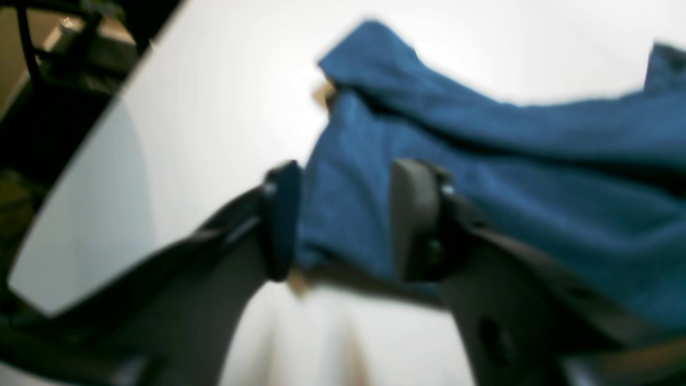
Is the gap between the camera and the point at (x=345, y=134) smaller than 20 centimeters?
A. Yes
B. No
B. No
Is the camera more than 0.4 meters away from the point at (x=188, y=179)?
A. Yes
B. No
B. No
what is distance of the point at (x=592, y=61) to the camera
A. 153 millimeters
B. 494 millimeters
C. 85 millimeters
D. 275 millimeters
D. 275 millimeters
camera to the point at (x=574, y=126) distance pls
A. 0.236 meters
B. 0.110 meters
A. 0.236 meters
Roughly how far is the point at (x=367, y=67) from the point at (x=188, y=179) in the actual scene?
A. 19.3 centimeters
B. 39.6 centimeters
A. 19.3 centimeters
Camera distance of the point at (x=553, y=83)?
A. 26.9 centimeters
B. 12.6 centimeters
A. 26.9 centimeters
